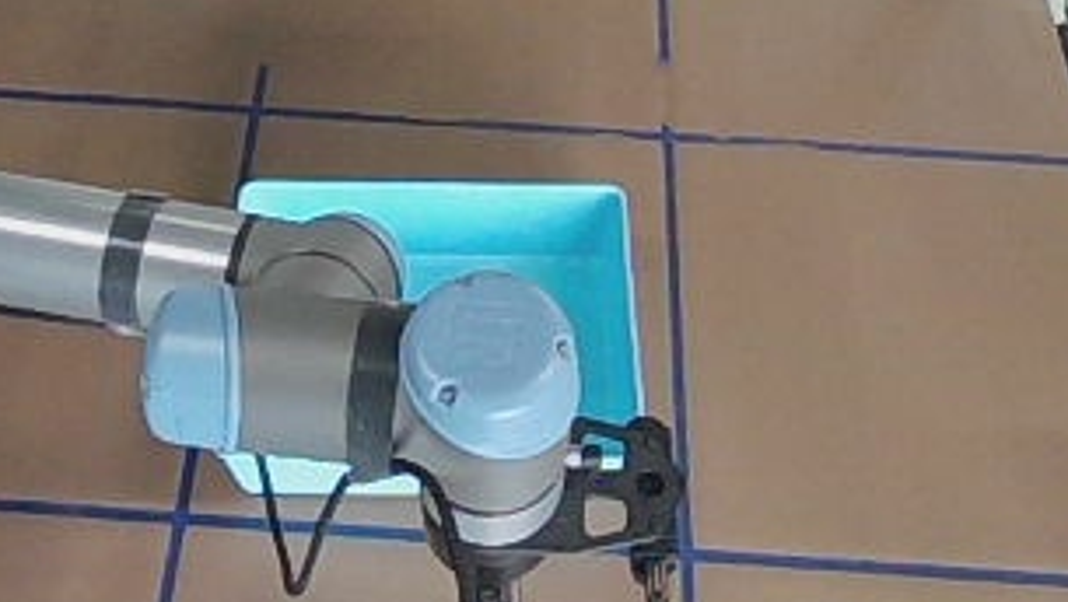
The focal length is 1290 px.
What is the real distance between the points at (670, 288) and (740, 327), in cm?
6.8
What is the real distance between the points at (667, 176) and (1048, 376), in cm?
36.4
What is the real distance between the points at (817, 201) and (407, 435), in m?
0.740
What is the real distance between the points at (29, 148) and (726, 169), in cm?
66.1
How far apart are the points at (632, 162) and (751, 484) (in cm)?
32.3
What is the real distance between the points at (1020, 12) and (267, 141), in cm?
78.0
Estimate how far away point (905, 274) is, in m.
1.152
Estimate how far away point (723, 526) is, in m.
1.019
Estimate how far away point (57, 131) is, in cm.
124.2
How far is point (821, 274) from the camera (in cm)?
115.3
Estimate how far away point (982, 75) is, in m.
1.282
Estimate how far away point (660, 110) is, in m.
1.261
